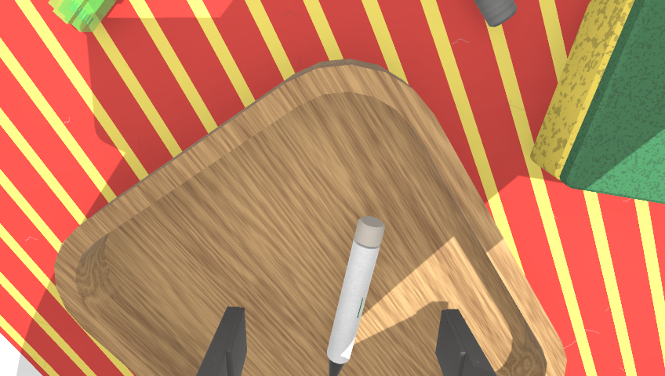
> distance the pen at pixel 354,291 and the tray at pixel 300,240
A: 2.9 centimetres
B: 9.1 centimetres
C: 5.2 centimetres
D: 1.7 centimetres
A
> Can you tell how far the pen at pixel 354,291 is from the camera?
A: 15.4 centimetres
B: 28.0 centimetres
A
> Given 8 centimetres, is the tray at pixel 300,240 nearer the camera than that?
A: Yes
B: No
B
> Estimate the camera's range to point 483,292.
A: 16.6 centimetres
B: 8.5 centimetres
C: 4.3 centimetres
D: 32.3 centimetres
A
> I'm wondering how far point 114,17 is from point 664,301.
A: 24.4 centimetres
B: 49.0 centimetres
A
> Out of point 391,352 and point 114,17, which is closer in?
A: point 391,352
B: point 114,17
B
